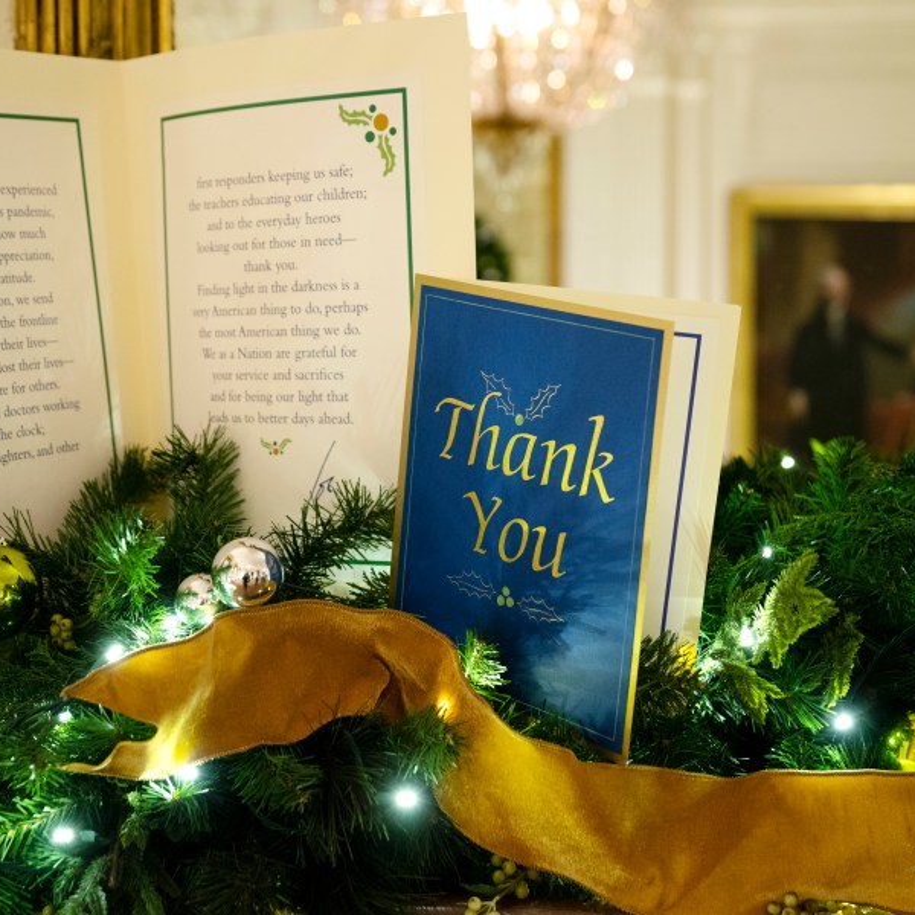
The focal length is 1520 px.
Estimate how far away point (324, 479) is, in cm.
92.5
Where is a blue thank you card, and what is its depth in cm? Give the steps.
Location: (536, 491)
Edge pixels: (508, 295), (595, 743)
Size in pixels = sqrt((595 - 508)^2 + (743 - 295)^2) = 456 px
True size: about 23.8 cm
Depth = focal length * true size / size in pixels = 1520 * 23.8 / 456 = 79.3 cm
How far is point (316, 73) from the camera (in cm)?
90.3
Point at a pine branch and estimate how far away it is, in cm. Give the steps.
Location: (197, 500)
Edge pixels: (173, 590), (206, 429)
Size in pixels = sqrt((206 - 173)^2 + (590 - 429)^2) = 164 px
True size: about 10.0 cm
Depth = focal length * true size / size in pixels = 1520 * 10.0 / 164 = 92.7 cm
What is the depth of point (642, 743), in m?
0.783
